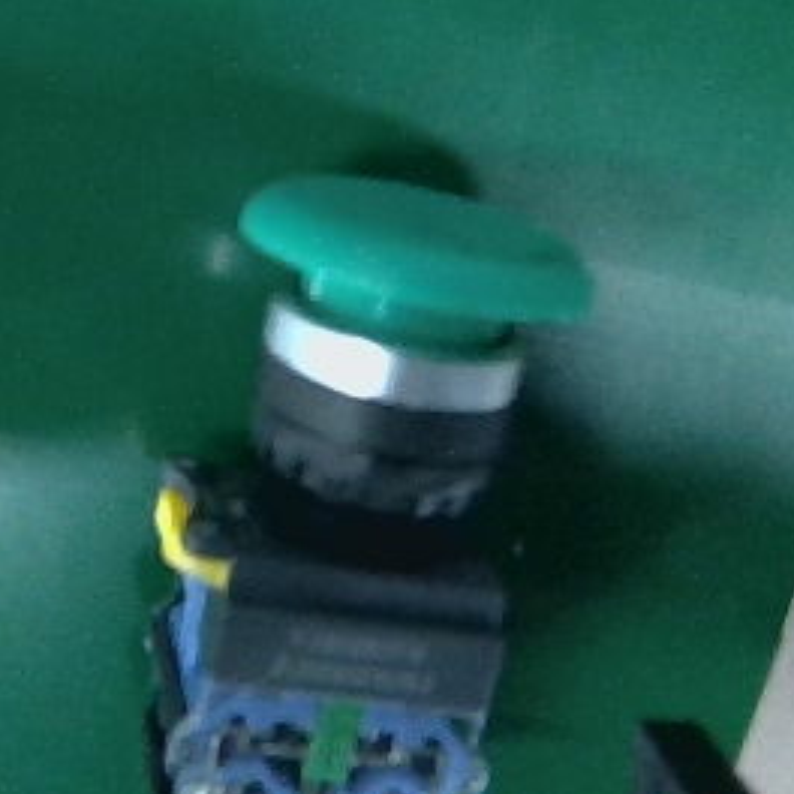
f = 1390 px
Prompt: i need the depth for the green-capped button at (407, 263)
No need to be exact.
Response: I'd say 0.15 meters.

